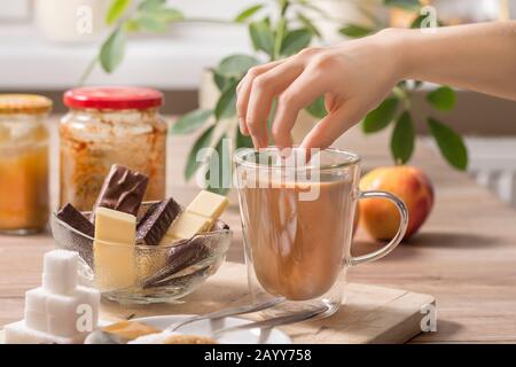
Operator: The double-walled glass cup located at x=302, y=225 or the jar with red lid located at x=110, y=140, farther from camera?
Robot: The jar with red lid
Operator: Determine the distance from the double-walled glass cup located at x=302, y=225 to the glass bowl located at x=149, y=262.
Robot: 11.4 centimetres
Operator: How far is the spot at x=255, y=170 from me, looking through this camera?
Robot: 112.0 centimetres
Operator: The glass bowl located at x=149, y=262 or the red lid located at x=112, y=98: which one is farther away from the camera?
Robot: The red lid
